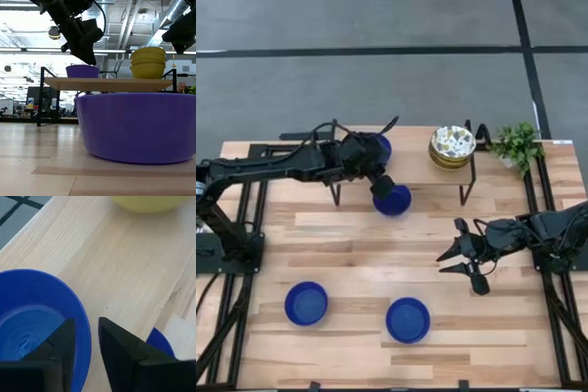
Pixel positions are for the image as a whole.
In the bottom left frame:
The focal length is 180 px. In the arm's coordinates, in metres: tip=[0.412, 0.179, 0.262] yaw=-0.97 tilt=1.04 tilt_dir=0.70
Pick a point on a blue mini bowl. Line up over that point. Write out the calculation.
Blue mini bowl: at (5, 326)
Spot straight below the gripper: (94, 358)
Gap right in the image ≈ -0.078 m
Gap up in the image ≈ 0.026 m
Image right, in the arm's axes = (cos(yaw), sin(yaw)) = (cos(-0.97), sin(-0.97)) = (0.565, -0.825)
Image up, in the arm's axes = (-sin(yaw), cos(yaw)) = (0.825, 0.565)
Move = gap right × image right + gap up × image up = -0.078 × (0.565, -0.825) + 0.026 × (0.825, 0.565) = (-0.023, 0.079) m
Target = tip + move = (0.412, 0.179) + (-0.023, 0.079) = (0.389, 0.258) m
Distance to move = √((-0.023)² + 0.079²) = 0.082 m
Lined up already (within 0.02 m)? 0.082 ≥ 0.02, so no
